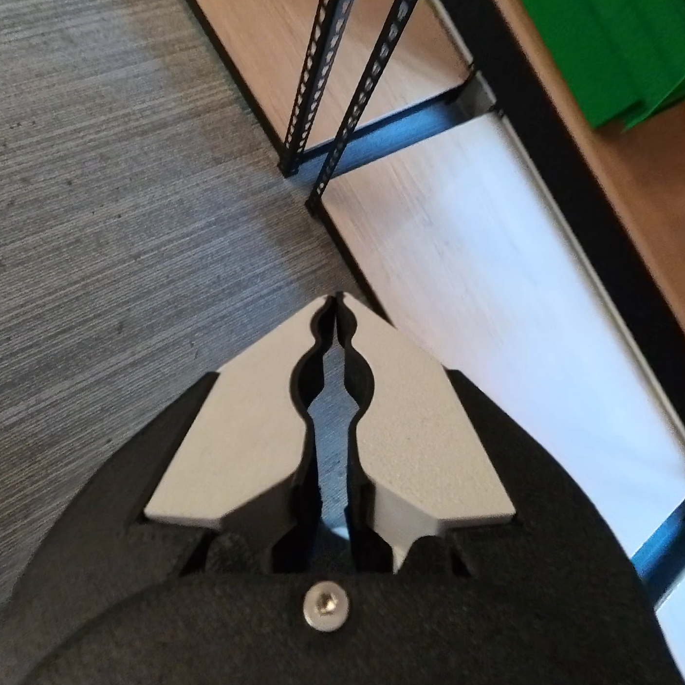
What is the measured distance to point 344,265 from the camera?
1.012 metres

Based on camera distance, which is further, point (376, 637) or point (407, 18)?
point (407, 18)

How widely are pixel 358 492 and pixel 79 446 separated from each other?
91.6 cm

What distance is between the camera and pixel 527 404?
1004mm

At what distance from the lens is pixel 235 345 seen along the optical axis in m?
0.909

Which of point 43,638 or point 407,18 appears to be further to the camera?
point 407,18

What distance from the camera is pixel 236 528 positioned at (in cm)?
6.5

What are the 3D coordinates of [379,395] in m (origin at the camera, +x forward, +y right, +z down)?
(0.089, 0.008, 0.012)

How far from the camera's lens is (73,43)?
88.9 cm

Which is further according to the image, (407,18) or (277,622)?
(407,18)

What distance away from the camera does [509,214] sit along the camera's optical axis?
1.064 m

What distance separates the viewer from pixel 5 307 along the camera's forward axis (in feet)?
2.588

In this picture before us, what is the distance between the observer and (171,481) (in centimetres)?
7.1

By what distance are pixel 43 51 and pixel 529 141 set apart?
108.1 centimetres

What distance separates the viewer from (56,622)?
0.053 m

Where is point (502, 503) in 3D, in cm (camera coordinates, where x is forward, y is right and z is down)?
(6.7, 2.7, 2.7)

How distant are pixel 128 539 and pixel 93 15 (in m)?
1.295

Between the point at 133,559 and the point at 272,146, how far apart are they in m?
1.062

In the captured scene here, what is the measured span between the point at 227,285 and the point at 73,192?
1.250 ft

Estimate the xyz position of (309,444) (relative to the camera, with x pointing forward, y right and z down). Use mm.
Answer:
(78, -6, 20)

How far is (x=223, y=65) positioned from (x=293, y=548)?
3.715ft
